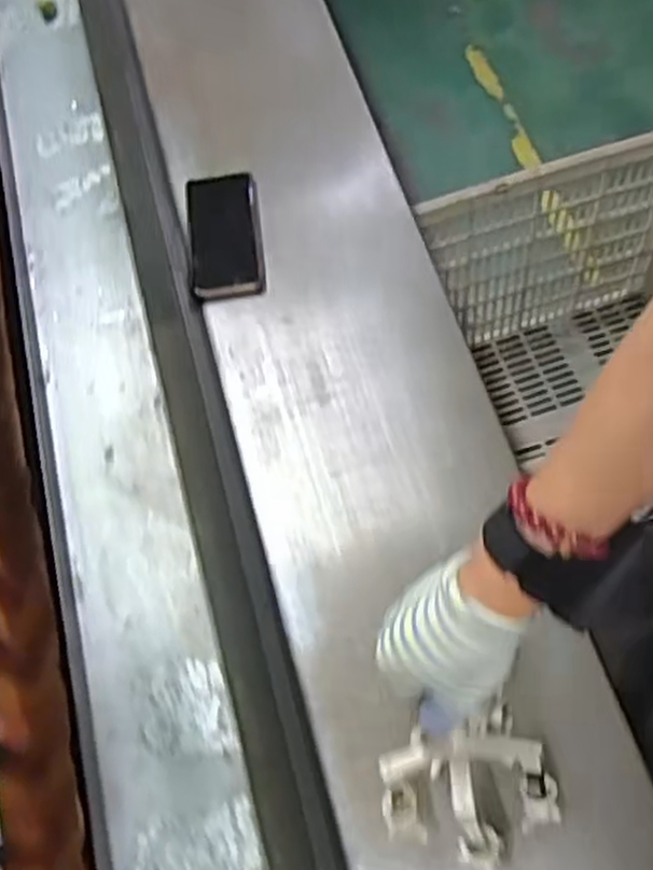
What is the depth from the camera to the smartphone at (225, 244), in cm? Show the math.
Edge pixels: (217, 176), (229, 299)
Actual size across the line of sight ≈ 13.7 cm
Size in the image = √((229 - 217)² + (299 - 176)²) = 124 px
Focal length ≈ 830 px
Distance from the camera = focal length · actual size / size in the image = 830 · 13.7 / 124 = 91.7 cm
